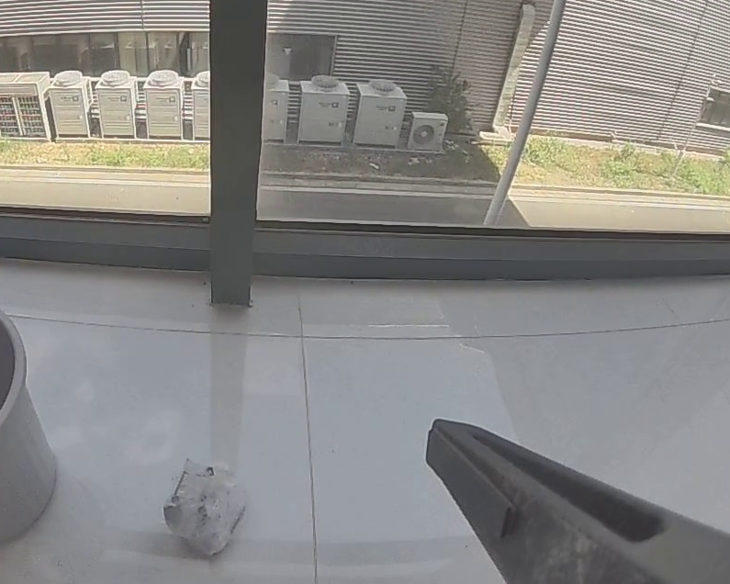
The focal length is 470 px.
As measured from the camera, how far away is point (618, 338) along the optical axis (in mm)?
918

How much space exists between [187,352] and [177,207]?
0.925ft

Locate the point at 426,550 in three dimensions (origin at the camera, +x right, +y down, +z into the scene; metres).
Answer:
(0.089, 0.314, 0.584)

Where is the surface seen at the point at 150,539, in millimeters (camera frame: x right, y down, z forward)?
(-230, 303, 505)

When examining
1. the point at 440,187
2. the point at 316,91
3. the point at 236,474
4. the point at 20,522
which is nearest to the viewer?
the point at 20,522

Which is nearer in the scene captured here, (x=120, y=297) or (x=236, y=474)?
(x=236, y=474)

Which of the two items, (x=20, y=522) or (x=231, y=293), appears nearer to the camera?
(x=20, y=522)

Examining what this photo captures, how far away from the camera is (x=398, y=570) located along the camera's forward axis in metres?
0.56

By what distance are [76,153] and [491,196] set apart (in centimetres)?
78.9

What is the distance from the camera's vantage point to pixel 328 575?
1.761 feet

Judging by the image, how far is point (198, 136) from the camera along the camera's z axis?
728 mm

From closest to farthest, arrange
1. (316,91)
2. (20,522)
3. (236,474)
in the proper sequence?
(20,522) → (236,474) → (316,91)

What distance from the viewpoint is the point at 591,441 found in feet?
2.44

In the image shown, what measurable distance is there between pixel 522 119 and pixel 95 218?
804 mm

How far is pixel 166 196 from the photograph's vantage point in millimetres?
793

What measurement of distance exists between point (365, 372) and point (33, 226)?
641mm

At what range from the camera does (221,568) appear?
1.670ft

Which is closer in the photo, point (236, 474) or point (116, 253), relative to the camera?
point (236, 474)

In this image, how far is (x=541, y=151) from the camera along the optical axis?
89.5cm

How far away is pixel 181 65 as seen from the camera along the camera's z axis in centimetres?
63.4

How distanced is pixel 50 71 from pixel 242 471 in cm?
67.5

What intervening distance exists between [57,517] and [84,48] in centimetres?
67.5

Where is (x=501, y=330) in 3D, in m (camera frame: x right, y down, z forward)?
(0.241, 0.069, 0.874)
